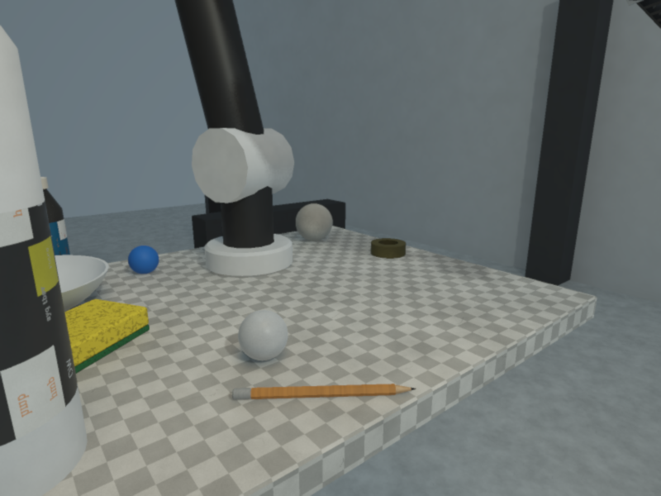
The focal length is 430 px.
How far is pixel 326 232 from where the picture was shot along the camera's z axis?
2.478 ft

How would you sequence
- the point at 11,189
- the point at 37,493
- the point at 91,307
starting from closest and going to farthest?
the point at 11,189 < the point at 37,493 < the point at 91,307

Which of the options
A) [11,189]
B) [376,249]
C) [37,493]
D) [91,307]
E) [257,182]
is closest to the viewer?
[11,189]

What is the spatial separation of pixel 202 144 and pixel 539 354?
1594 millimetres

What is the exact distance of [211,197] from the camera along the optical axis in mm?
573

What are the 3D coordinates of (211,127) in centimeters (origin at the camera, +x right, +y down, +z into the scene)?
(-15.9, -16.0, 56.8)

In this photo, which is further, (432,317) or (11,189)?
(432,317)

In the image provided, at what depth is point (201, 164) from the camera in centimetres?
56.9

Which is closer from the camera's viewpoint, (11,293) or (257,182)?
(11,293)

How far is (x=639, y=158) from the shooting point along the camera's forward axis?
214.5 cm

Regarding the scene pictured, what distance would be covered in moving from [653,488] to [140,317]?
127.5 cm

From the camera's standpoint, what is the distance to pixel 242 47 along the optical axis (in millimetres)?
568

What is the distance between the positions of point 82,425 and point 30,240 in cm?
12.4

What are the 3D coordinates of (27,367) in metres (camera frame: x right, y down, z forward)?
(-0.155, 0.061, 0.218)

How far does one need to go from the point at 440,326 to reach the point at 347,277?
0.576 feet

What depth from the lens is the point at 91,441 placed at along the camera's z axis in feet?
0.898

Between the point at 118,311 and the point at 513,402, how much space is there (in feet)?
4.369

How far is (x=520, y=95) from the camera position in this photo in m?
2.552

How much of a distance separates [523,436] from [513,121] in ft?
6.525

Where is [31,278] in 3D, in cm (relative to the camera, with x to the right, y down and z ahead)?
(-15.2, 1.5, 21.7)

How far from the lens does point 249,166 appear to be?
1.751ft

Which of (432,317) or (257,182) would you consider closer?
(432,317)

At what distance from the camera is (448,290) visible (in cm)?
53.3
